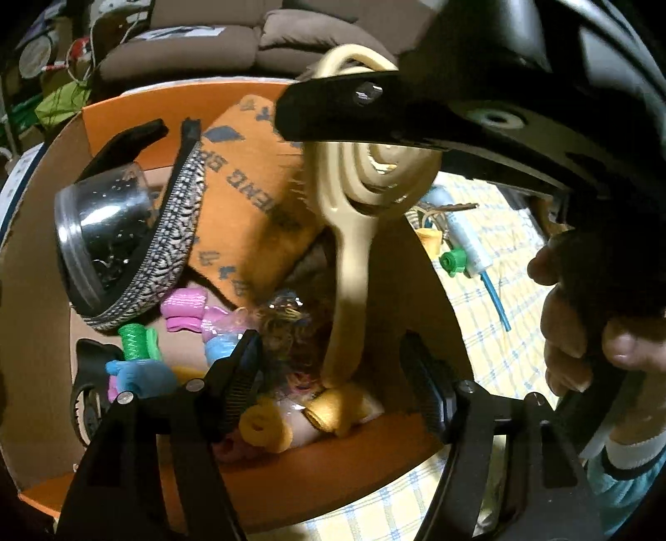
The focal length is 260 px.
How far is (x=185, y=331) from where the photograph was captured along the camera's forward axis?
5.82 inches

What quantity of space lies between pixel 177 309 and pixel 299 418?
4.07 inches

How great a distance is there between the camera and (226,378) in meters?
0.08

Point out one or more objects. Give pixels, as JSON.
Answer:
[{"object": "orange pouch", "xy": [257, 182]}, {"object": "clear round jar", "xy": [99, 224]}, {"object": "patterned black-and-white headband", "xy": [167, 233]}]

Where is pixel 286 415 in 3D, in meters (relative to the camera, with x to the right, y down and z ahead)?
(-0.027, 0.090, 0.138)

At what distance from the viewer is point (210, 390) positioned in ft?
0.23

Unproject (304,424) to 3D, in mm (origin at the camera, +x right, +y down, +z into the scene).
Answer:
(-17, 98, 140)

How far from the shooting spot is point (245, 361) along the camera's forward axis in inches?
3.61

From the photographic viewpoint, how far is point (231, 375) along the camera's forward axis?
0.08 m

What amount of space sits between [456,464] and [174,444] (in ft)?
0.24

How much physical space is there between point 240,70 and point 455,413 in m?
0.98

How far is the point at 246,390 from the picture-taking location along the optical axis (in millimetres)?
87

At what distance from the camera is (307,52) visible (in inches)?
25.49

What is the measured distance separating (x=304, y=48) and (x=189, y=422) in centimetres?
98.0

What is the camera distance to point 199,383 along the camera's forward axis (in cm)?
7.3
